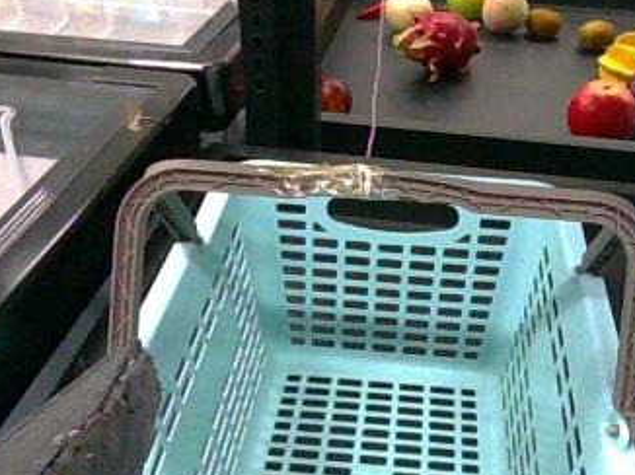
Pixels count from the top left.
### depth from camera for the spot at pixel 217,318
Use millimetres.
578 mm, roughly.

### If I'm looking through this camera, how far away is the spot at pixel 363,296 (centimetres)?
That's 69.0 cm.

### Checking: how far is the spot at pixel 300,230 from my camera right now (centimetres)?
66.3 cm, roughly.

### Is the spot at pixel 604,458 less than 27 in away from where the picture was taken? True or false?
true

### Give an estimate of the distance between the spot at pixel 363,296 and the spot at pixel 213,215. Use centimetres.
Around 16.8 cm.

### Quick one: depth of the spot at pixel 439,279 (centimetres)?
That's 66.9 cm.

